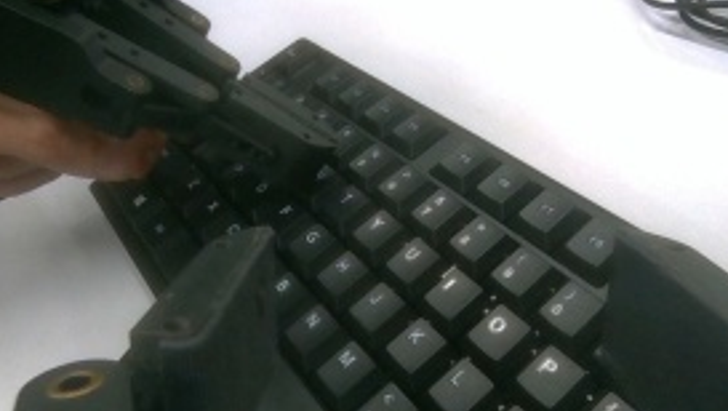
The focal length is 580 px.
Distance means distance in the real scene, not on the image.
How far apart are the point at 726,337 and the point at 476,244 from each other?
11.4 cm

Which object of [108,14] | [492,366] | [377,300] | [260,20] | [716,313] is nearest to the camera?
[716,313]

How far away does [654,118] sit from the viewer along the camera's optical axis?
8.91 inches

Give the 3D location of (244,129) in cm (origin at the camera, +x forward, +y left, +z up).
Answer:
(21.3, 4.3, 2.7)

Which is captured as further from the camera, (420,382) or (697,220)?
(697,220)

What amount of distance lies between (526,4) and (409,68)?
0.073 m

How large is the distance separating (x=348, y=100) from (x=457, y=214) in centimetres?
8.4

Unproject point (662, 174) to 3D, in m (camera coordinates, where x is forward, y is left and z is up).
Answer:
(0.207, -0.109, 0.011)

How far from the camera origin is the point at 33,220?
0.957 feet

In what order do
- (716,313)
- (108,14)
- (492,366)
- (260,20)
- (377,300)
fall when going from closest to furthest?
(716,313)
(492,366)
(377,300)
(108,14)
(260,20)

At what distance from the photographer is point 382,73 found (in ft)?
0.971

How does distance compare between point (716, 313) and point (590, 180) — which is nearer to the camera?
point (716, 313)

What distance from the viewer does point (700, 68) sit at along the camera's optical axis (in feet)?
0.781

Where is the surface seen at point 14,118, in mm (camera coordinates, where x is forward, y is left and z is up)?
(196, 115, 28)

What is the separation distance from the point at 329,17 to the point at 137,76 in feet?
0.623

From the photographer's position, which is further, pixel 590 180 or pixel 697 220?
pixel 590 180

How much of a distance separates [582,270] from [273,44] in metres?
0.242

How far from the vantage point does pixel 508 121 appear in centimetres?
24.8

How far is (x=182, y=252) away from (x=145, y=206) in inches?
1.45

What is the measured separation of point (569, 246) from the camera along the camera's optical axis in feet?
0.558

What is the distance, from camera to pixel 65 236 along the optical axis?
27.6 cm

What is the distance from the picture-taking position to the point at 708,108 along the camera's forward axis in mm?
222

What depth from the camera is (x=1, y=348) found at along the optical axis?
0.239 meters
